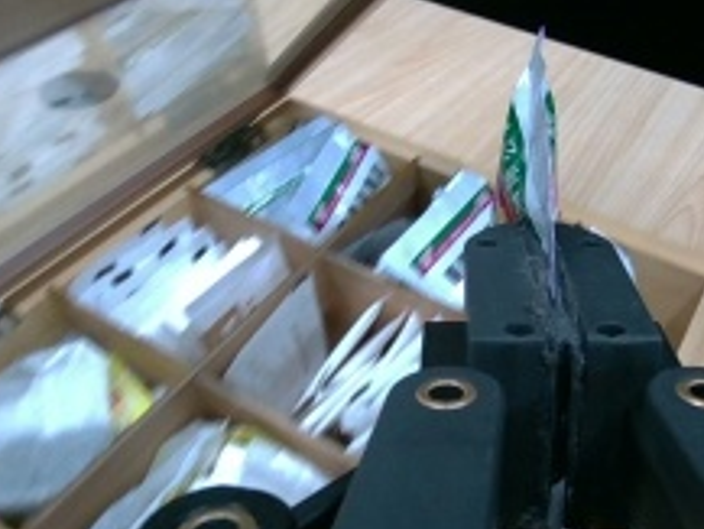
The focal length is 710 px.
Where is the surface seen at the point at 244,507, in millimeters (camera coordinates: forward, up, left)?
(65, -22, 9)

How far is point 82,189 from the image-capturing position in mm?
273

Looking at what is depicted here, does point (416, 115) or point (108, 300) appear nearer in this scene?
point (108, 300)

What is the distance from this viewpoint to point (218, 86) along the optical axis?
0.964ft

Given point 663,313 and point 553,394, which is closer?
point 553,394

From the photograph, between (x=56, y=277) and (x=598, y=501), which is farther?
(x=56, y=277)

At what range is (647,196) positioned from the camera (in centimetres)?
40.7

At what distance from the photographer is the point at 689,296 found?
0.858 feet

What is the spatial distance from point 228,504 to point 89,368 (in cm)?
21.1

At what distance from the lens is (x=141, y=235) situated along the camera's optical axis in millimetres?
302

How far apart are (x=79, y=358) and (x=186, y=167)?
0.10m

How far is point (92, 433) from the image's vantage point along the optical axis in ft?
0.80

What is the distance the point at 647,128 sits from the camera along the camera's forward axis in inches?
17.91

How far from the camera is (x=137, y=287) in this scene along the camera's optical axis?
0.965 feet

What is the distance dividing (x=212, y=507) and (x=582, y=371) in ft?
0.14

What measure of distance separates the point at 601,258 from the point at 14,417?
0.21m

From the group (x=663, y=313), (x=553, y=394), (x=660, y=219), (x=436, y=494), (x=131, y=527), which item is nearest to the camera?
(x=436, y=494)

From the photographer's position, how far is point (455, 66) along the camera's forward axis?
522 millimetres

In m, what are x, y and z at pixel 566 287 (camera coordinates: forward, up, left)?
(0.096, -0.003, -0.030)

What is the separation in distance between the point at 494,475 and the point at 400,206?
26.2 cm

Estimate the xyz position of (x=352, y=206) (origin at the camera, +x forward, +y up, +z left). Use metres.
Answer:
(0.307, 0.025, -0.002)

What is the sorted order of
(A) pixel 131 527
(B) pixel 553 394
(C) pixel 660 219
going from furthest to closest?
(C) pixel 660 219 > (A) pixel 131 527 > (B) pixel 553 394

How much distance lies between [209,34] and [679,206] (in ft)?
0.93
